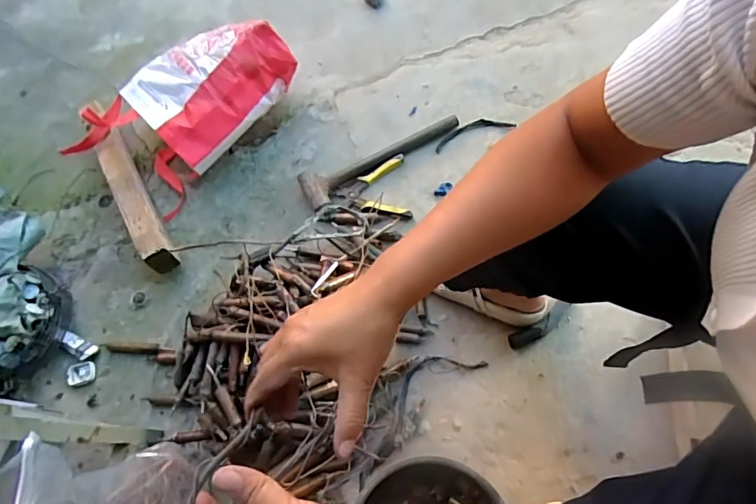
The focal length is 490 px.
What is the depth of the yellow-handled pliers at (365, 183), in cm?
101.4
